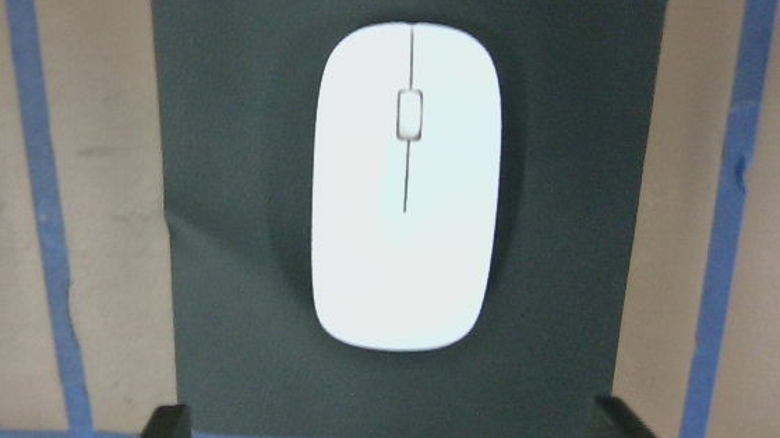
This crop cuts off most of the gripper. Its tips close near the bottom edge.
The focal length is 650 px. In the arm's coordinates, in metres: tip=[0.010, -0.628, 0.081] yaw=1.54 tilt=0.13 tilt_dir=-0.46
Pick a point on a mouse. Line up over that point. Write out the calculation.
Mouse: pixel (406, 161)
Spot straight below the gripper: (382, 317)
Gap right in the image ≈ 0.008 m
Gap up in the image ≈ 0.055 m
Image right, in the arm's axes = (cos(yaw), sin(yaw)) = (cos(1.54), sin(1.54)) = (0.031, 1.000)
Image up, in the arm's axes = (-sin(yaw), cos(yaw)) = (-1.000, 0.031)
Move = gap right * image right + gap up * image up = 0.008 * (0.031, 1.000) + 0.055 * (-1.000, 0.031) = (-0.055, 0.010) m
Target = tip + move = (0.010, -0.628) + (-0.055, 0.010) = (-0.045, -0.618) m
Length of the move = sqrt((-0.055)^2 + 0.010^2) = 0.056 m
Lined up to begin with (within 0.02 m)? 0.056 >= 0.02, so no
